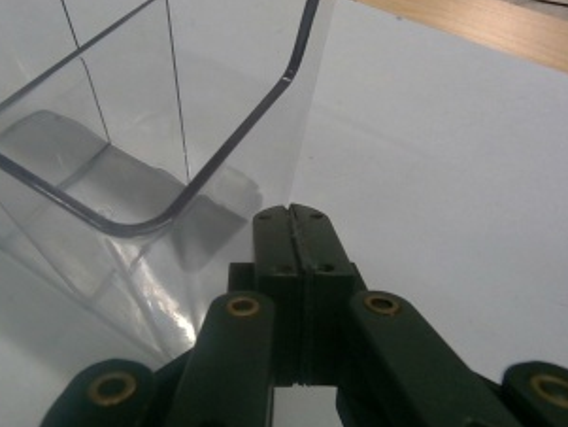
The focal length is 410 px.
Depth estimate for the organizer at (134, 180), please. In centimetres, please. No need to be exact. 17
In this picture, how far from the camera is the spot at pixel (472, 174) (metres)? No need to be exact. 0.19
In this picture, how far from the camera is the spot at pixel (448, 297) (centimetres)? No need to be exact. 15
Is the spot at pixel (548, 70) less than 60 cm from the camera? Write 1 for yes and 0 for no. 1
